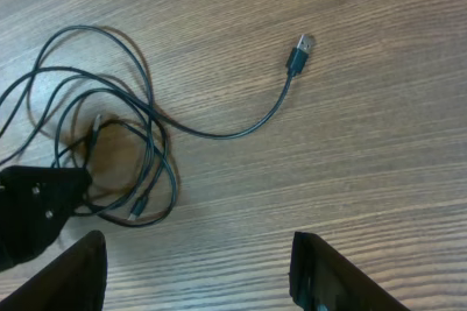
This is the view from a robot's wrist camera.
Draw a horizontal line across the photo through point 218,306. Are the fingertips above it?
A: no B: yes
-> B
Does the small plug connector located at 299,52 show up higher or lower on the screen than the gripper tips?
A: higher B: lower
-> A
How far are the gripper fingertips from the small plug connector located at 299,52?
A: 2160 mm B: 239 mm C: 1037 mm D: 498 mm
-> B
